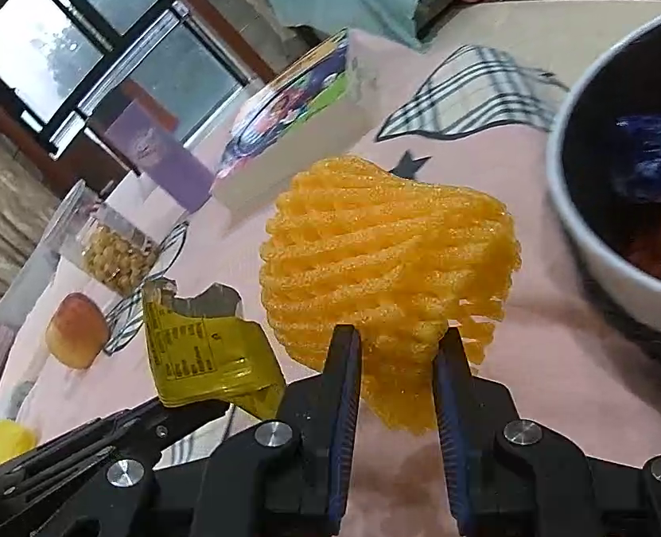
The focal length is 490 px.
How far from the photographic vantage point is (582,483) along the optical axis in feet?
0.203

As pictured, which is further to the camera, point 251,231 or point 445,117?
point 251,231

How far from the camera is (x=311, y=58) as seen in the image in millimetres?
522

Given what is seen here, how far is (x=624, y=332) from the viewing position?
0.500 ft

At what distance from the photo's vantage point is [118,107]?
551 mm

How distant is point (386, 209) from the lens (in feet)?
0.409

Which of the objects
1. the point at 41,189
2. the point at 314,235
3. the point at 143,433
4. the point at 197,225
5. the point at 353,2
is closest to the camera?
the point at 314,235

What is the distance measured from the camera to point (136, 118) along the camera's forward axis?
0.562 m

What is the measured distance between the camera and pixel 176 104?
375.1 centimetres

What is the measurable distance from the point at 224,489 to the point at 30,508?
0.099m

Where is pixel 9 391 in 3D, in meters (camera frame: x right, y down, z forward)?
(-1.248, 0.503, 1.561)

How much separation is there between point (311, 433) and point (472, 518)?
32mm

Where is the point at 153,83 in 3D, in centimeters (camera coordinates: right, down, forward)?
(-149.3, -147.1, 364.5)

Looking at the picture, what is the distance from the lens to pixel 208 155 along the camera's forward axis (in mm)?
772

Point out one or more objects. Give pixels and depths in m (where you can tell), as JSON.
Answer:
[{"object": "orange foam fruit net", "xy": [385, 260]}, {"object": "white trash bin", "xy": [612, 241]}, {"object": "apple", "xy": [73, 327], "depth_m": 0.542}]

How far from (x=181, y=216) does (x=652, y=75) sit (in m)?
0.598

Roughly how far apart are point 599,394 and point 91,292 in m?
0.844

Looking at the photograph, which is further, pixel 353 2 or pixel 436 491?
pixel 353 2
